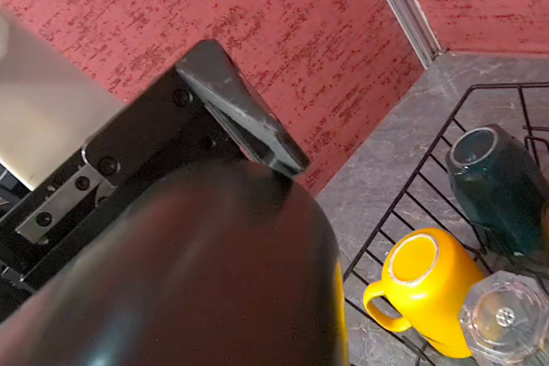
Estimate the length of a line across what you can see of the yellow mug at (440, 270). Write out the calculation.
Real size ≈ 8.2 cm
Edges: (415, 328), (455, 238)
Apparent size = sqrt((455 - 415)^2 + (328 - 238)^2) = 98 px
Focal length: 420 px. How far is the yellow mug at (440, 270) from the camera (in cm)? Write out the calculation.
Depth = focal length * real size / apparent size = 420 * 8.2 / 98 = 35.1 cm
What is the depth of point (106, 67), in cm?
62.8
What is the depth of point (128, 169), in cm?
17.5
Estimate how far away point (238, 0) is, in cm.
69.1
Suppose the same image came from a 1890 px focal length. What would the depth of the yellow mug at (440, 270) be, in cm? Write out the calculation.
Depth = focal length * real size / apparent size = 1890 * 8.2 / 98 = 158.1 cm
